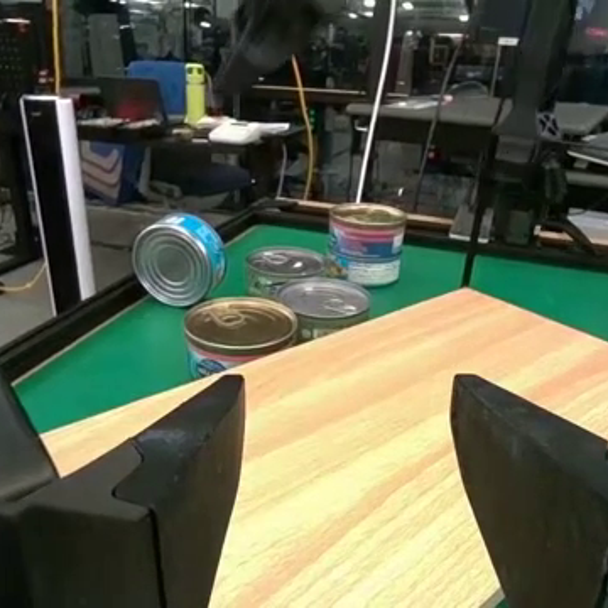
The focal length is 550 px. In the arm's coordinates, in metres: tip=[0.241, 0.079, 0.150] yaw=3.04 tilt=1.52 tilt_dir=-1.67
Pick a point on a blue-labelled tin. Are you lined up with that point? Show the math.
Blue-labelled tin: at (178, 254)
Going straight down, the gripper lands: below the picture
Offset right in the picture ≈ -0.117 m
Offset up in the picture ≈ 0.389 m
Picture right, in the arm's axes = (cos(yaw), sin(yaw)) = (cos(3.04), sin(3.04)) = (-0.995, 0.101)
Picture up, in the arm's axes = (-sin(yaw), cos(yaw)) = (-0.101, -0.995)
Move = offset right × picture right + offset up × picture up = -0.117 × (-0.995, 0.101) + 0.389 × (-0.101, -0.995) = (0.077, -0.399) m
Goal = tip + move = (0.241, 0.079) + (0.077, -0.399) = (0.318, -0.320) m
Length of the move = √(0.077² + (-0.399)²) = 0.406 m
Lined up (within 0.02 m)? 0.406 ≥ 0.02, so no
